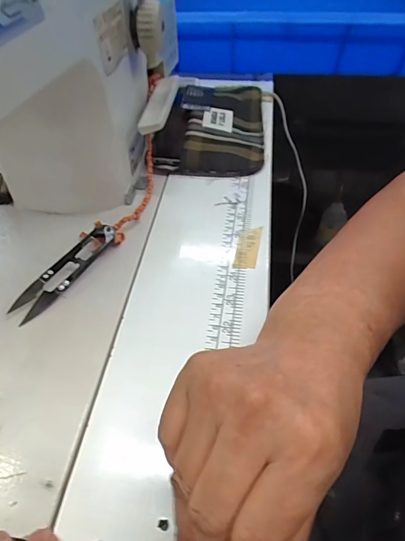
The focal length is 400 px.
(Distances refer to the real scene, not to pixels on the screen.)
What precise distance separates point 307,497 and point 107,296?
0.686 ft

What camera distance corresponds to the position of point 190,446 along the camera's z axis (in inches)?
6.76

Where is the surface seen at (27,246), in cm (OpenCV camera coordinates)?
(-15.6, -2.1, 35.7)

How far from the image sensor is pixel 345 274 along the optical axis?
0.251 meters

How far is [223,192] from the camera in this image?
0.399 meters

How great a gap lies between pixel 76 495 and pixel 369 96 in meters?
0.740

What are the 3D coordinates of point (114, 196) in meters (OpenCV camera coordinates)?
(-0.083, -0.070, 0.378)

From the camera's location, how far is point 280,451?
15.3 cm

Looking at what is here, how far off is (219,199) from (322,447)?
0.279m

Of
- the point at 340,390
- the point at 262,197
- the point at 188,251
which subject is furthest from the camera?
the point at 262,197

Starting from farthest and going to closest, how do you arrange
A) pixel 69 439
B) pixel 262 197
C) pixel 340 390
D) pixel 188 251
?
1. pixel 262 197
2. pixel 188 251
3. pixel 69 439
4. pixel 340 390

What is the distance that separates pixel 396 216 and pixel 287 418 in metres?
0.199

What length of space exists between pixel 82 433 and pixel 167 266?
0.468ft

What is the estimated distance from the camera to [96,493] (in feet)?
0.706

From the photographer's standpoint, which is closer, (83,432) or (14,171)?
(83,432)

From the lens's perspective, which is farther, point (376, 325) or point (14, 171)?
point (14, 171)

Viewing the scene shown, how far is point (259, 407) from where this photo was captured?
6.23 inches

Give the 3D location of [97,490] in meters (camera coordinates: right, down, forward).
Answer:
(-0.057, 0.119, 0.217)

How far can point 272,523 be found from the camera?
0.484 ft

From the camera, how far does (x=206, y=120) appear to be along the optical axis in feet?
1.529

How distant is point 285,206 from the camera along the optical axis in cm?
94.1

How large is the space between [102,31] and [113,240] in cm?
15.9

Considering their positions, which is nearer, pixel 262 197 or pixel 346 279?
pixel 346 279
